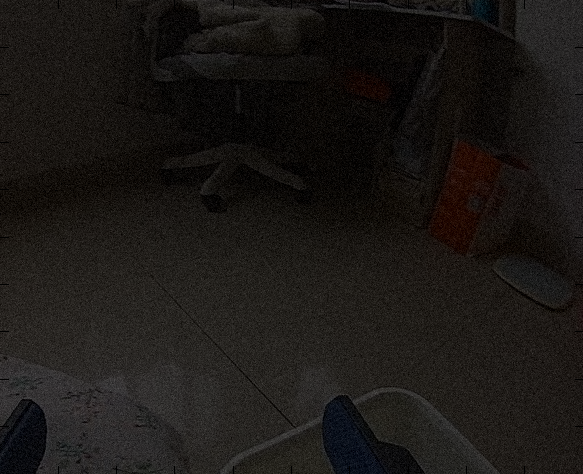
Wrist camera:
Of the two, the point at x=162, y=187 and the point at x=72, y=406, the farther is the point at x=162, y=187.
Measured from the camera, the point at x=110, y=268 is 3.3 feet away.
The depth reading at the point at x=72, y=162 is 4.8 feet.
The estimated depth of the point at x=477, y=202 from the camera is 4.0 feet.
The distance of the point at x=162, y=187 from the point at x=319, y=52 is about 2.7 feet.
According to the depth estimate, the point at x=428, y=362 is 2.7 feet from the camera.
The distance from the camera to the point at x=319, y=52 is 5.2 feet.
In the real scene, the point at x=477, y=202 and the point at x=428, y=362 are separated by 2.0 feet, point to point.
